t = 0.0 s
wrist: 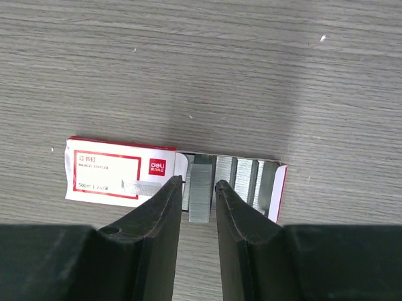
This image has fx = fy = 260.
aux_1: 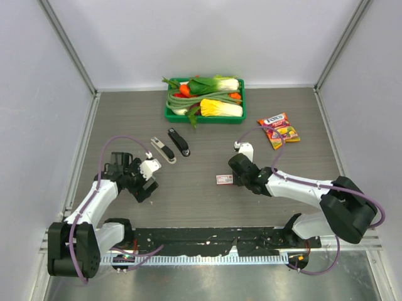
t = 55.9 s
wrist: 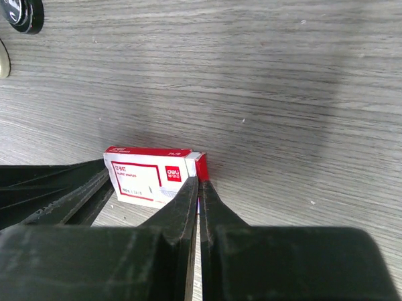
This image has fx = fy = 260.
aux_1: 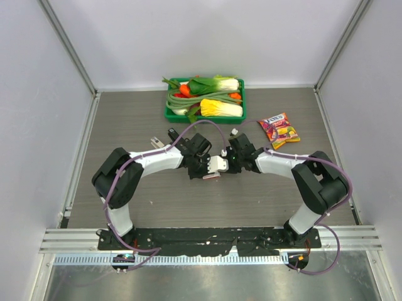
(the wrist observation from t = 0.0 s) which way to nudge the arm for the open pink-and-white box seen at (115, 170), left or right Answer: Looks like left.
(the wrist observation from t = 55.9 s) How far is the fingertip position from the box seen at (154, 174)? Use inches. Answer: Approximately 1 inch.
